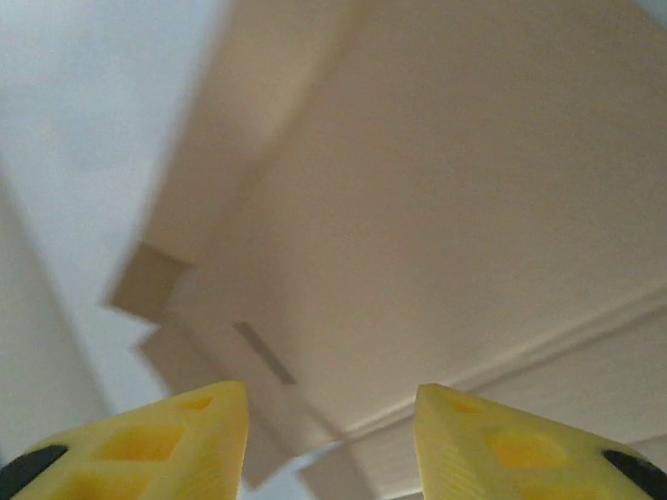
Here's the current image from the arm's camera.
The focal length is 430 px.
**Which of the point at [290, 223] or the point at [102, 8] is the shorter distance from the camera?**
the point at [290, 223]

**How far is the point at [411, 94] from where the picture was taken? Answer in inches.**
7.3 in

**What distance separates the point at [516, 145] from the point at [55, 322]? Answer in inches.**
27.7 in

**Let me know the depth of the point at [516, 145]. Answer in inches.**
6.5 in

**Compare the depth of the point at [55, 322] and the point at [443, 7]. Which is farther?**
the point at [55, 322]

